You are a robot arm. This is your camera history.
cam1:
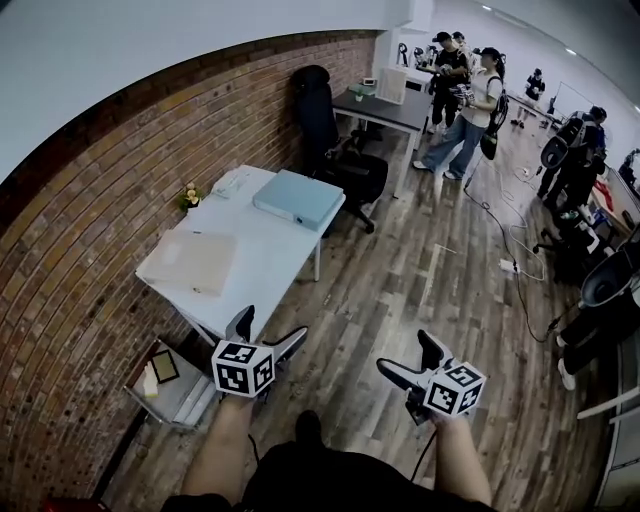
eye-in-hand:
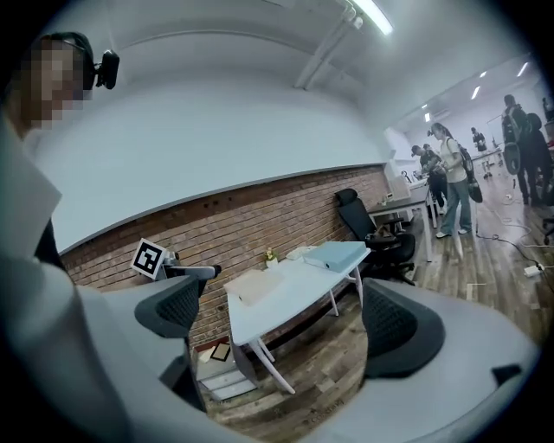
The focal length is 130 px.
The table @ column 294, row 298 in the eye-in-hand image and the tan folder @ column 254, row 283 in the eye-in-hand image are two hundred seventy-two millimetres apart.
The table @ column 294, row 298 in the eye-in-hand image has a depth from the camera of five hundred seven millimetres.
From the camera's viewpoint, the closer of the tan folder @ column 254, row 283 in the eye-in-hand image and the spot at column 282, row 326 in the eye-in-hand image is the tan folder @ column 254, row 283 in the eye-in-hand image.
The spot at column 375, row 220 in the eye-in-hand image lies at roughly one thousand six hundred thirty-four millimetres from the camera.
